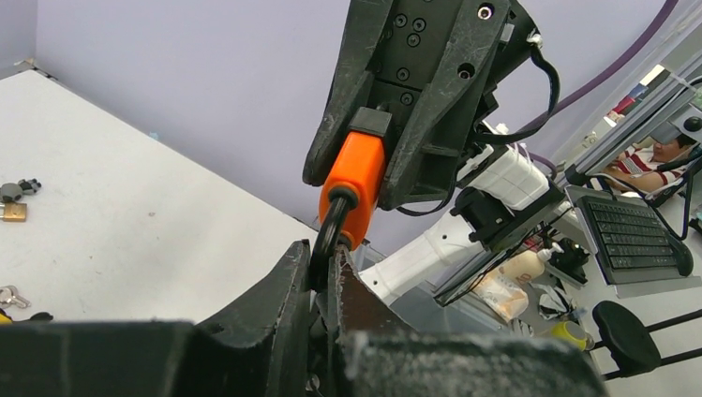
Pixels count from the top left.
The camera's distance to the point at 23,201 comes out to 59.2 centimeters.
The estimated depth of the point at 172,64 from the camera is 78.9 centimeters.
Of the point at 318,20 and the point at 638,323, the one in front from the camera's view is the point at 318,20.
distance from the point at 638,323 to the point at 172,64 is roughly 206.4 centimeters
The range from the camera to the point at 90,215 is 63.5 centimeters.
